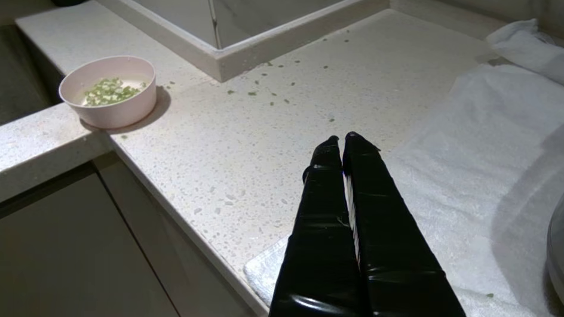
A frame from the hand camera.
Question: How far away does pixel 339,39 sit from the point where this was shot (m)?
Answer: 0.684m.

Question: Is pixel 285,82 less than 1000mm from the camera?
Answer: Yes.

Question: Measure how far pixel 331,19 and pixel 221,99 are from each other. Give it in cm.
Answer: 26.9cm.

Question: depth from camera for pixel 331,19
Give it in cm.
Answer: 69.1cm.

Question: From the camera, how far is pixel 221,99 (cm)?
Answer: 56.6cm.

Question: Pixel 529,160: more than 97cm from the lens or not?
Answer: No.

